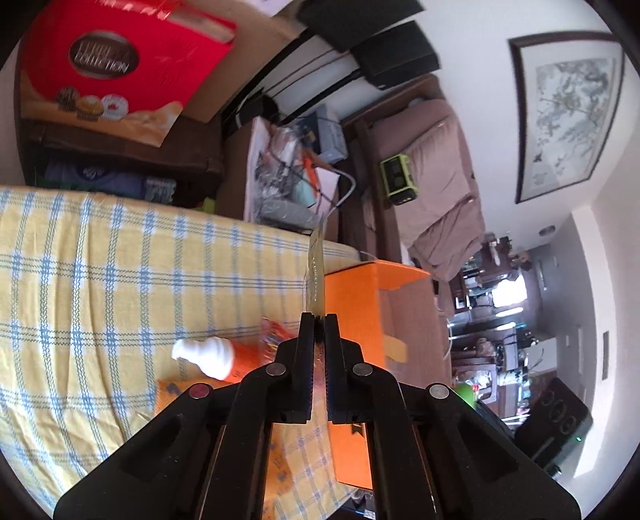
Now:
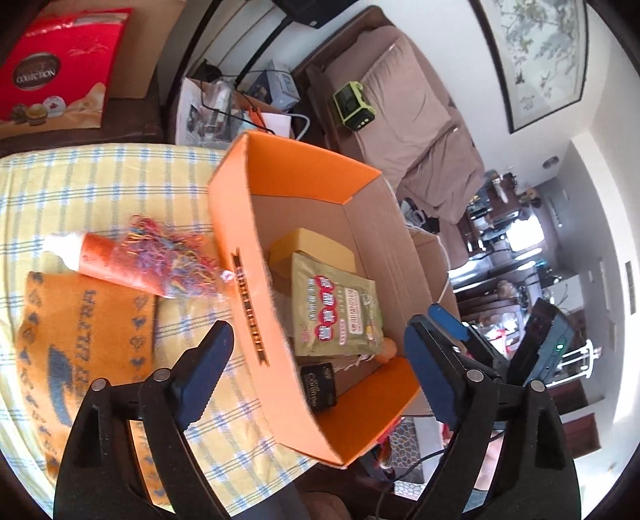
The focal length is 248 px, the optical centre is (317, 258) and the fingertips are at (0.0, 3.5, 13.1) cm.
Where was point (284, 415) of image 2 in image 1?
[350, 462]
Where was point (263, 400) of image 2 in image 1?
[336, 453]
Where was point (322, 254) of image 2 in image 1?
[393, 352]
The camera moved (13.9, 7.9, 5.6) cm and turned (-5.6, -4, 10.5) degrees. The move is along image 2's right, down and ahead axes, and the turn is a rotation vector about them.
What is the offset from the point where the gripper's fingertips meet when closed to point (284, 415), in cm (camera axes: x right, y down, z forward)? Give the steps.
Same point in image 1: (350, 462)
Lens distortion: too large to triangulate
Depth ≈ 17.6 cm
Right of the camera ≈ -2.8 cm
Down from the camera ≈ 13.2 cm
From the fingertips = (right, down, depth) − fingertips = (-2.8, 13.2, 17.6) − (0.0, 3.5, 13.1) = (-2.8, 9.7, 4.5) cm
Between the fingers? no
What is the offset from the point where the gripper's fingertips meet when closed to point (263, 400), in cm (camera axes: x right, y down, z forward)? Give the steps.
Same point in image 1: (336, 453)
Lens distortion: too large to triangulate
Depth ≈ 20.4 cm
Right of the camera ≈ -5.1 cm
Down from the camera ≈ 13.5 cm
From the fingertips = (right, down, depth) − fingertips = (-5.1, 13.5, 20.4) − (0.0, 3.5, 13.1) = (-5.1, 10.0, 7.3) cm
Between the fingers? no
